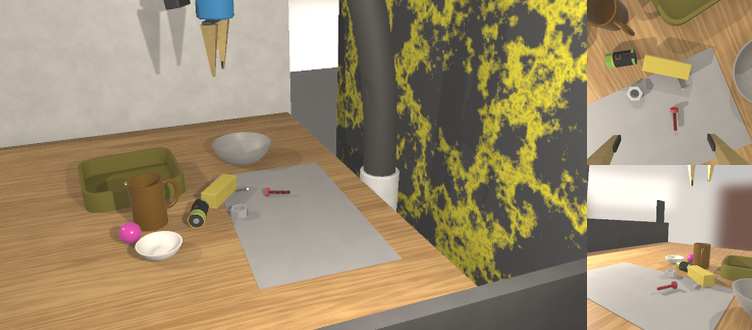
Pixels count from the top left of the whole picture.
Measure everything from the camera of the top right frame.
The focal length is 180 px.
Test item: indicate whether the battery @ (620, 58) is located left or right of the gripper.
left
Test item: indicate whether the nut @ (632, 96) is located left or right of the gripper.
left
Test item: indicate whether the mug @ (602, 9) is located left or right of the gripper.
left
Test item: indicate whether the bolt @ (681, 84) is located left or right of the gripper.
right
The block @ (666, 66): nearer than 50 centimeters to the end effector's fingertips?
yep
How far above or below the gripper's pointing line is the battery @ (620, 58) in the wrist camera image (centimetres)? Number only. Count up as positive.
+3.3
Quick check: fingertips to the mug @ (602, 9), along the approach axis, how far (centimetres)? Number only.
27.8
